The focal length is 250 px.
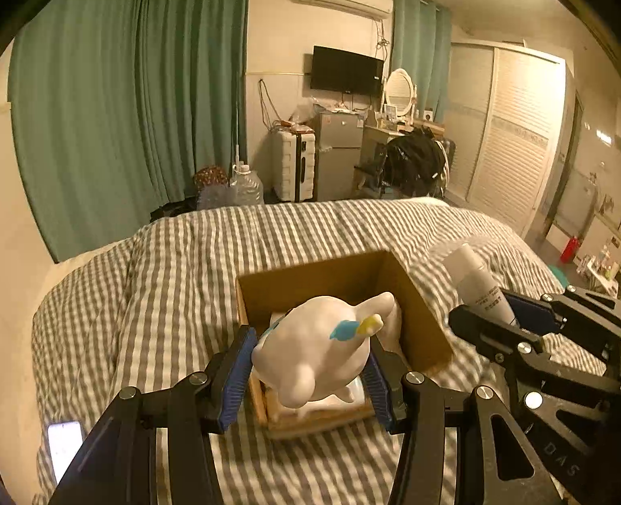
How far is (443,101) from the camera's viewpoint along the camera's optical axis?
2.263 meters

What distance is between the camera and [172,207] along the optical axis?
6.590 feet

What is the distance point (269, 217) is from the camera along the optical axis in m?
0.539

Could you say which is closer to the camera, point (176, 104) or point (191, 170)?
point (176, 104)

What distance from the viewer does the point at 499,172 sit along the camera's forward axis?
6.255 ft

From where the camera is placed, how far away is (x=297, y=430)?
195mm

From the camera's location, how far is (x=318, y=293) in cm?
35.8

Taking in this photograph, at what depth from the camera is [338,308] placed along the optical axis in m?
0.102

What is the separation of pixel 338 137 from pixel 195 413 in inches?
82.66

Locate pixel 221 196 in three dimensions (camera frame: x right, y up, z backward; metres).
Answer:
(-0.654, 0.416, -1.716)

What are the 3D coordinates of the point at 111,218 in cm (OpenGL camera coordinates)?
(-108.6, 20.4, -102.7)

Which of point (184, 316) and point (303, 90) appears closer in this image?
point (184, 316)

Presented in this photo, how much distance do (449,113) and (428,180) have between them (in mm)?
1796

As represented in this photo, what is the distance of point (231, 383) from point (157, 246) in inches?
14.29

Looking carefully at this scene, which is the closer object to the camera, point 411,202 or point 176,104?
point 411,202

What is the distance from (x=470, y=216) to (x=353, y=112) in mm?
1556

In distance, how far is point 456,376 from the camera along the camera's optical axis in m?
0.272

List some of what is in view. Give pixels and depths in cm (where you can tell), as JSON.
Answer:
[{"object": "louvred wardrobe", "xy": [512, 133]}, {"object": "lit phone", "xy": [63, 444]}, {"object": "grey-and-white striped duvet", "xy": [186, 282], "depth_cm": 33.6}, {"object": "white rabbit figurine", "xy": [319, 347], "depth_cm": 9.0}, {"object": "bed stand green curtains", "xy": [125, 113], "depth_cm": 121.1}, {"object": "brown cardboard box", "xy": [419, 298], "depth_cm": 28.7}]
